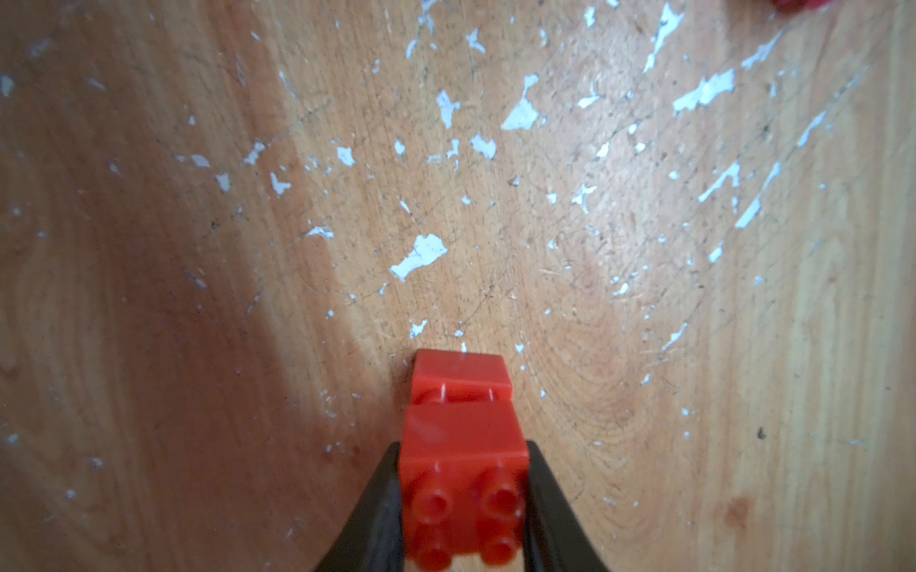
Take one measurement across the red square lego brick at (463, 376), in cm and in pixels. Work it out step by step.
True size ≈ 3.0 cm
Endpoints: (412, 376), (508, 376)
Apparent size = 508 - 412 = 96 px
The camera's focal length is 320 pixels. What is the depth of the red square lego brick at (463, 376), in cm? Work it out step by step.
Depth = focal length × true size / apparent size = 320 × 3.0 / 96 = 10.0 cm
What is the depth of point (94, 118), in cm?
9.5
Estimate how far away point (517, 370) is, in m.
0.120
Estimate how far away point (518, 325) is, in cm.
11.6
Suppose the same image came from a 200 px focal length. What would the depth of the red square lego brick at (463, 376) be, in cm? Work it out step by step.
Depth = focal length × true size / apparent size = 200 × 3.0 / 96 = 6.2 cm
